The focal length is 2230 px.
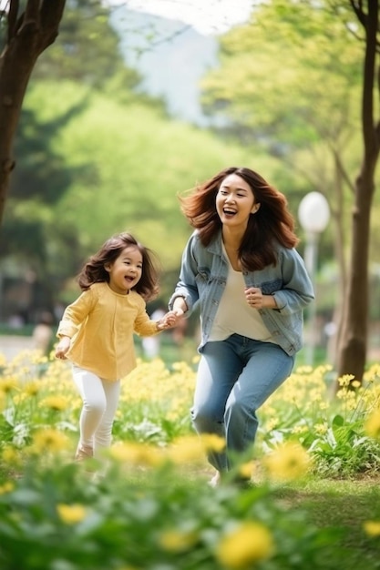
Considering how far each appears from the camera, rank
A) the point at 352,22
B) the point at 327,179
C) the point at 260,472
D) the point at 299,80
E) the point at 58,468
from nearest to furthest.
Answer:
the point at 58,468 → the point at 260,472 → the point at 352,22 → the point at 299,80 → the point at 327,179

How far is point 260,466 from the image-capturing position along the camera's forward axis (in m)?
15.2

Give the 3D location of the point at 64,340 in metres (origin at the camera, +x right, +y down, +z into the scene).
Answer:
(-0.66, 0.29, 11.78)

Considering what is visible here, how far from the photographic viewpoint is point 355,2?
24125 millimetres

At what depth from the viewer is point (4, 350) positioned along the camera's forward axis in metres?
52.1

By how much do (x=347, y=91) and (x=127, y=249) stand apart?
36.9 metres

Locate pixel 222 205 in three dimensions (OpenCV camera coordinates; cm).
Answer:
(18, -43, 1203)

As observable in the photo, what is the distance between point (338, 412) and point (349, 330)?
11.3 ft

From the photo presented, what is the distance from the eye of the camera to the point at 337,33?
99.4 ft

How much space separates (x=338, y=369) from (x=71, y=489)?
13.1 meters

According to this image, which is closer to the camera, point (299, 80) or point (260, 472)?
point (260, 472)

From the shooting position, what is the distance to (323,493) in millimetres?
11898

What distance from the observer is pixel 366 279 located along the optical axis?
20.7 metres

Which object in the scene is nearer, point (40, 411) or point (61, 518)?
point (61, 518)

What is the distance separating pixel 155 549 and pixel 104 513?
603mm

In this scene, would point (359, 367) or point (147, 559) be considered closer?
point (147, 559)

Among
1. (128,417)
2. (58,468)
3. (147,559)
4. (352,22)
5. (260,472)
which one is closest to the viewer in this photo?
(147,559)

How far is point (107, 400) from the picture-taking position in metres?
12.9

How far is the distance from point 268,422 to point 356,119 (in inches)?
1338

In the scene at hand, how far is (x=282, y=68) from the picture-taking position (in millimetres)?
50219

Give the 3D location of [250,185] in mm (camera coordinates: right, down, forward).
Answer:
(327, -543, 12133)

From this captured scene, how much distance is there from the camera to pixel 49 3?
49.3ft

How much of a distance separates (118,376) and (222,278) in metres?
1.01
